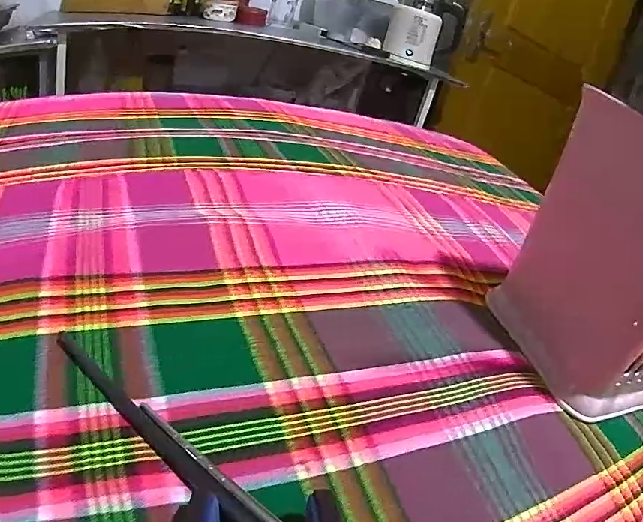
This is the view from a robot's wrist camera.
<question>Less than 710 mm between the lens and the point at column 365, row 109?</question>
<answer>No.</answer>
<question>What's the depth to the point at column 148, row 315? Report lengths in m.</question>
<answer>Around 0.171 m.</answer>
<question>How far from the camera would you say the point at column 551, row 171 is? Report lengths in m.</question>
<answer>The depth is 1.895 m.</answer>
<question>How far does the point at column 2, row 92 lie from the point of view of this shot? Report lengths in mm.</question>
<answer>Close to 876 mm.</answer>
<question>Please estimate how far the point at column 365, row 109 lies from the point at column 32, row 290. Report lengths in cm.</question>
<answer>About 158.5 cm, straight-line.</answer>
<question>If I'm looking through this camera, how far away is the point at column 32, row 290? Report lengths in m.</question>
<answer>Approximately 0.164 m.</answer>
